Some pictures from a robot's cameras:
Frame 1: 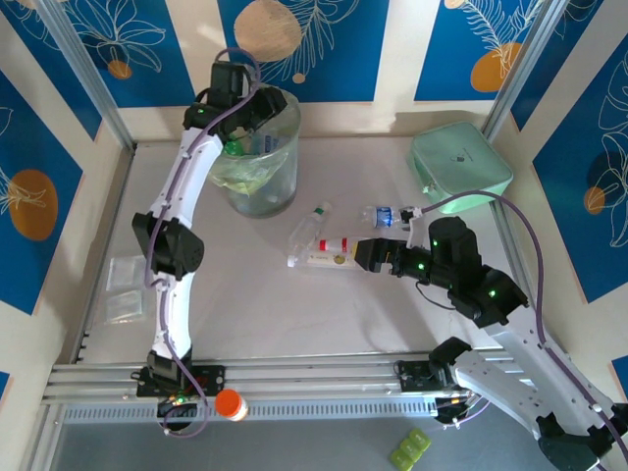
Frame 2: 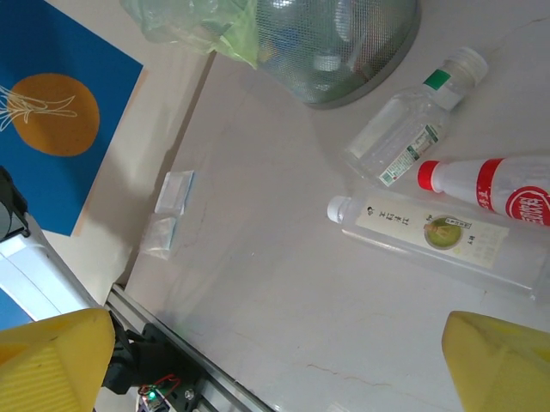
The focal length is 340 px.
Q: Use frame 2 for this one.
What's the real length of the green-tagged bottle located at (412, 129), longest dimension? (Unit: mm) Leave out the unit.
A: 162
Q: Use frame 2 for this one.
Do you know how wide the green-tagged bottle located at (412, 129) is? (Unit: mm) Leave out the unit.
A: 65
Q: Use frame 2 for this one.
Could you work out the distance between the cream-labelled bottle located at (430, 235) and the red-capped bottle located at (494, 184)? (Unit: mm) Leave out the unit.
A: 64
